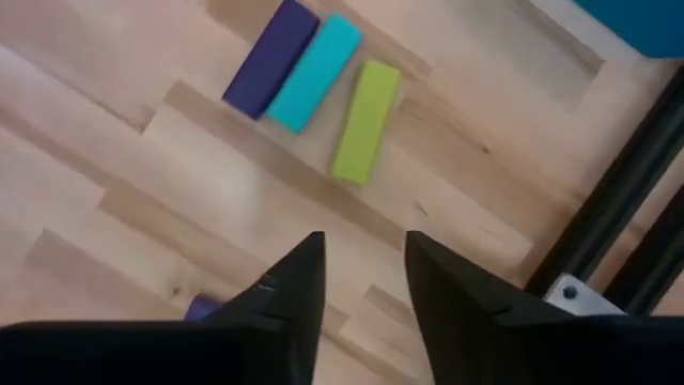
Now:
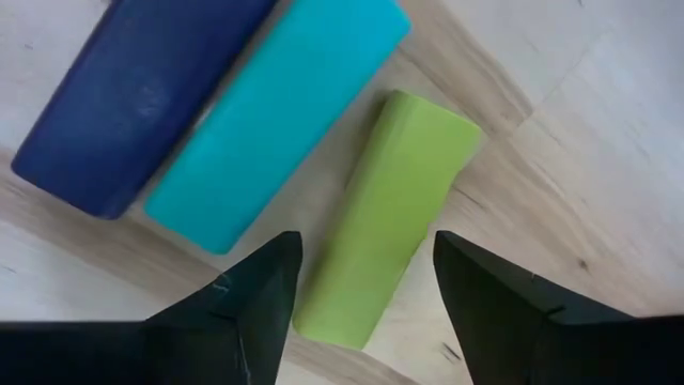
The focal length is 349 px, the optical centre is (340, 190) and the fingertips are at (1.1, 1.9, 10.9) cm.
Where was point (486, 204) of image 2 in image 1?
[422, 118]
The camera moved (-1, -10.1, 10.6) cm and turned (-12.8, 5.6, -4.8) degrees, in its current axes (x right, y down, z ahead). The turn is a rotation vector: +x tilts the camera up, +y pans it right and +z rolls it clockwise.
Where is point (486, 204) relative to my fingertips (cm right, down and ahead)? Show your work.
Match in image 1: (422, 118)
Lens distortion: small
With the camera's turn undone = (422, 118) rotated by (12.8, -5.6, 4.8) degrees = (401, 40)
Disparity in y = 40 - 204 = -164 px
Pixels from centre = 40 - 190 = -150 px
Depth = (focal length * move down - pixels from centre * move ahead) / disparity = (349 * (-10.1) - (-150) * 10.6) / (-164) = (-3524.9 - (-1590)) / (-164) = -1934.9 / (-164) = 11.8 cm
Right of the camera = (x - centre x) * depth / focal length = (486 - 340) * 11.8 / 349 = 4.9 cm
Down from the camera = (y - centre y) * depth / focal length = (204 - 190) * 11.8 / 349 = 0.5 cm
From the fingertips = (right, down, depth) - fingertips = (4.9, 0.5, 11.8) - (1.1, 1.9, 10.9) = (3.8, -1.4, 0.9) cm
If I closed now, would that point be between the fingertips? maybe
